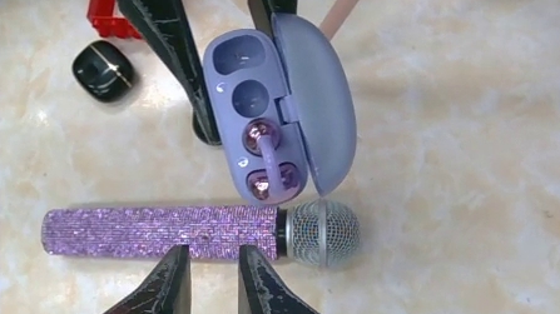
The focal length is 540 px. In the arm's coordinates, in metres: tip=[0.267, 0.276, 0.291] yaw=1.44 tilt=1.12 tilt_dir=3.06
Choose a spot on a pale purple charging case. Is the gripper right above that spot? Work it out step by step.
Pale purple charging case: pixel (273, 76)
Going straight down, the gripper lands at: (260, 299)
Error right in the image ~ 0.017 m
Error up in the image ~ 0.065 m
Image right, in the arm's axes = (cos(yaw), sin(yaw)) = (cos(1.44), sin(1.44)) = (0.130, 0.991)
Image up, in the arm's axes = (-sin(yaw), cos(yaw)) = (-0.991, 0.130)
Move = error right * image right + error up * image up = 0.017 * (0.130, 0.991) + 0.065 * (-0.991, 0.130) = (-0.062, 0.025) m
Goal = tip + move = (0.267, 0.276) + (-0.062, 0.025) = (0.205, 0.301) m
Length of the move = sqrt((-0.062)**2 + 0.025**2) = 0.067 m
Lined up (within 0.02 m)? 0.067 >= 0.02, so no
